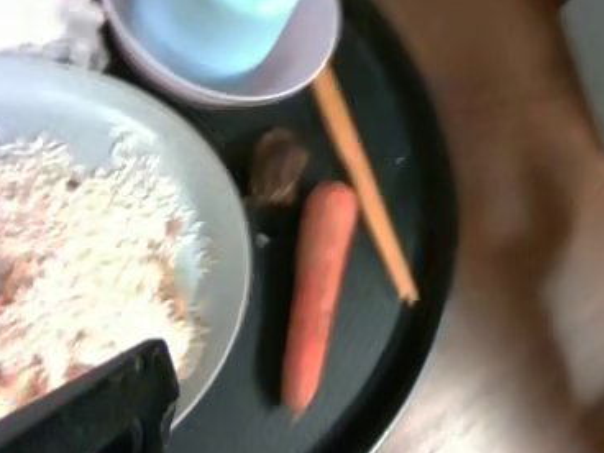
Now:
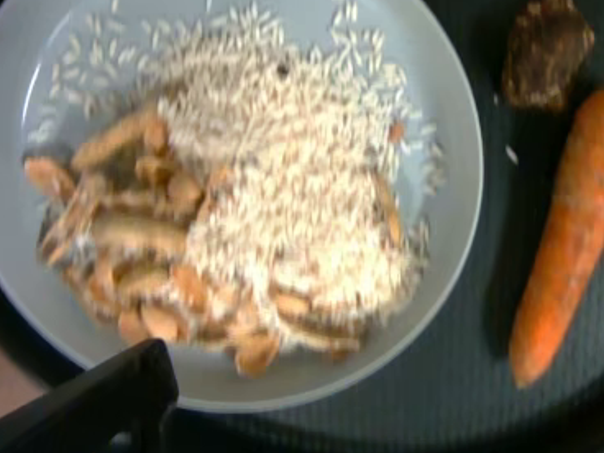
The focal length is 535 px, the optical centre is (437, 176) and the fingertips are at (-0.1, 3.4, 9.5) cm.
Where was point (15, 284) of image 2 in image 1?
out of view
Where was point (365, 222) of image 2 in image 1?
[154, 300]
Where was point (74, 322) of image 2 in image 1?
out of view
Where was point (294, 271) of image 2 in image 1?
[95, 347]
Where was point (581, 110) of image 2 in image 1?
[308, 198]
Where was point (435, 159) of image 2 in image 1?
[206, 246]
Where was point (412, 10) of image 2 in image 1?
[185, 137]
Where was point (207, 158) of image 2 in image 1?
[2, 258]
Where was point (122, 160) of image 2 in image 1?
out of view
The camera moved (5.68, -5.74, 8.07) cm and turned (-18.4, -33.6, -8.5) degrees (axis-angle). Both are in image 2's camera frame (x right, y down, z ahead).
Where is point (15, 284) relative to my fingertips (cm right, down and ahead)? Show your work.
Match in image 1: out of view, so can't triangulate
Depth by eye ≈ 19.5 cm
Right of the camera ≈ -15.6 cm
Down from the camera ≈ 4.0 cm
From the fingertips = (right, down, depth) − fingertips = (-15.6, 4.0, 19.5) − (-0.1, 3.4, 9.5) = (-15.5, 0.6, 10.0) cm
Would the fingertips close on that exact spot? no
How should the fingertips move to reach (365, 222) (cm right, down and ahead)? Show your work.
Match in image 1: (154, 300)
Lens distortion: small
With the camera's turn undone = (154, 300) rotated by (18.4, 33.6, 8.5) degrees = (492, 102)
Parallax in x = 492 − 365 = 127 px
Pixels from centre = 492 − 437 = 55 px
Depth = (focal length × move right − pixels from centre × move ahead) / parallax = (535 × 5.68 − 55 × 8.07) / 127 = (3038.8 − 443.85) / 127 = 2594.95 / 127 = 20.4 cm
Right of the camera = (x − centre x) × depth / focal length = (365 − 437) × 20.4 / 535 = -2.7 cm
Down from the camera = (y − centre y) × depth / focal length = (222 − 176) × 20.4 / 535 = 1.8 cm
From the fingertips = (right, down, depth) − fingertips = (-2.7, 1.8, 20.4) − (-0.1, 3.4, 9.5) = (-2.6, -1.6, 10.9) cm
Would the fingertips close on that exact spot? no
